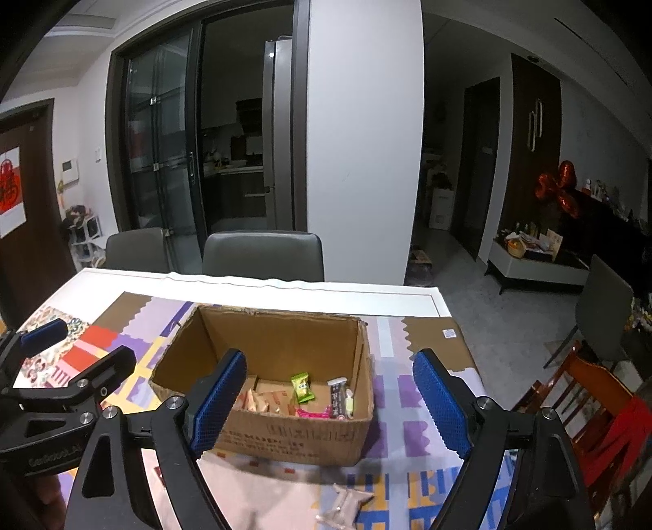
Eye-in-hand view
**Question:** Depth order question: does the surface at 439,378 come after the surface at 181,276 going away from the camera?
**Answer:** No

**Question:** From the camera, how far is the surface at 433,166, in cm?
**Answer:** The surface at 433,166 sits about 322 cm away.

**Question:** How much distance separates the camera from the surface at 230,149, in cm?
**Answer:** 323 cm from the camera.

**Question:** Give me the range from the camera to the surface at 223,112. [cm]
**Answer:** I'd say 274 cm.

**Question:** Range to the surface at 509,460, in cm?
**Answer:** I'd say 24 cm.

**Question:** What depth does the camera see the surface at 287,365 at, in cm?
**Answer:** That's 36 cm.

